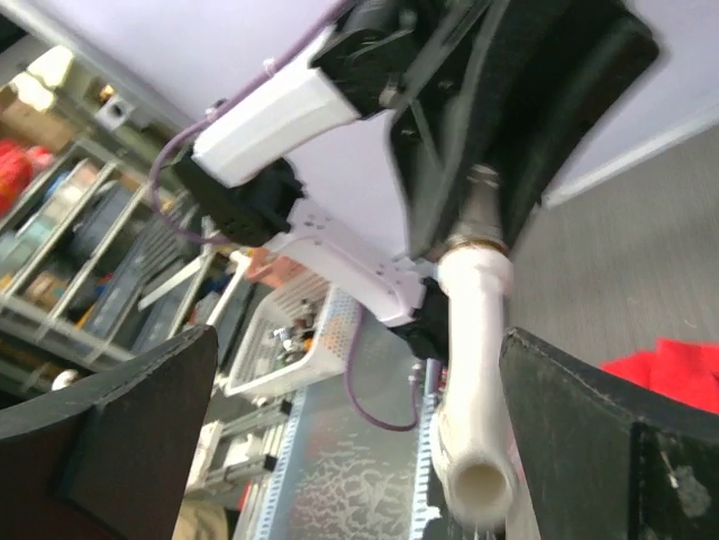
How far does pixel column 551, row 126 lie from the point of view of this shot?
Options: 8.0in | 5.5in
8.0in
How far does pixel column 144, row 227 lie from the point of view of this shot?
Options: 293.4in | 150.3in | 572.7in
150.3in
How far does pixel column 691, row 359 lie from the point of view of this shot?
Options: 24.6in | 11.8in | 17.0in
17.0in
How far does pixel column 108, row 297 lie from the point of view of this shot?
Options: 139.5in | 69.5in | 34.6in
139.5in
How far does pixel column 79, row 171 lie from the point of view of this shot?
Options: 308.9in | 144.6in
144.6in
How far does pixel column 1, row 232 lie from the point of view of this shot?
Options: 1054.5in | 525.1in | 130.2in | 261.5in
130.2in
